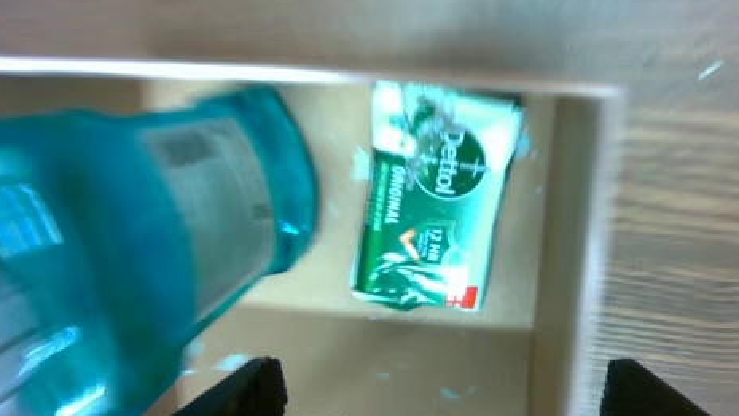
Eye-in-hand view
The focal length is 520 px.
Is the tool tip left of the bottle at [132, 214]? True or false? False
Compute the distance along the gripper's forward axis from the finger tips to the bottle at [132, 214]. Something like 4.5cm.
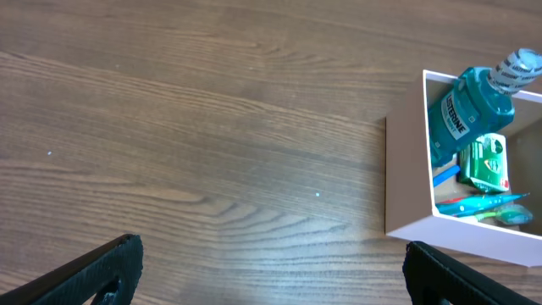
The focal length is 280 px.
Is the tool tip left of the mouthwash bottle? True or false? True
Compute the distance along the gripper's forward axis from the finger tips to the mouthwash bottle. Something like 20.5cm.
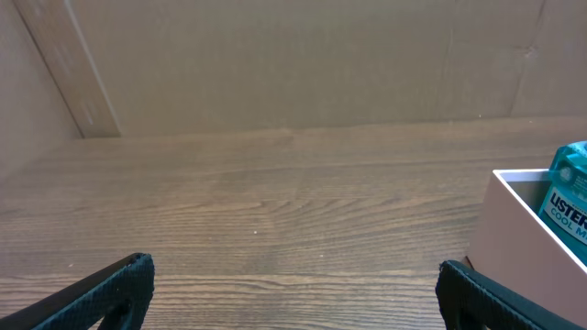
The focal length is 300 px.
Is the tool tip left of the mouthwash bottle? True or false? True
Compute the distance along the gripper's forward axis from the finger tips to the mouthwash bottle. Something like 11.5cm.
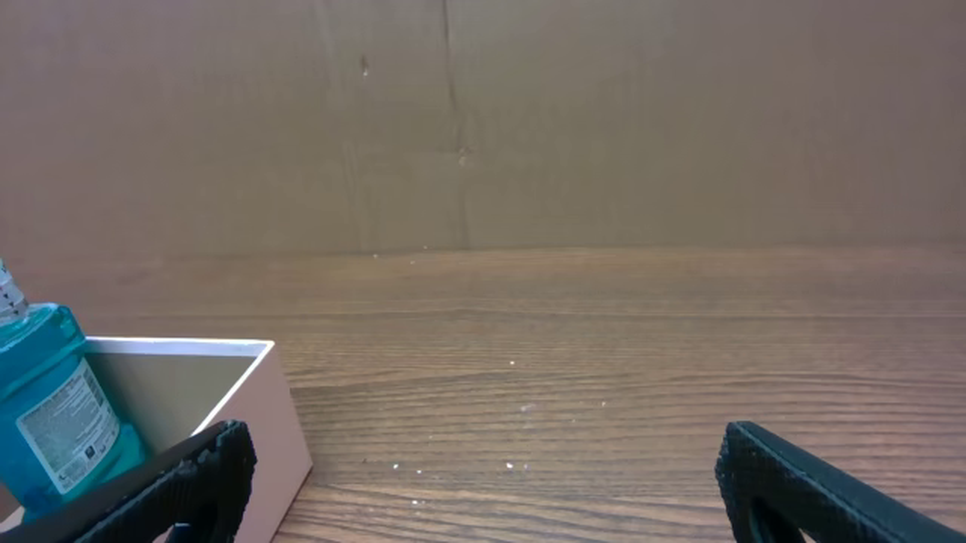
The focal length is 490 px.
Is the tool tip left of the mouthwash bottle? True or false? False
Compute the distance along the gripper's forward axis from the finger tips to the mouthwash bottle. Something like 13.8cm.
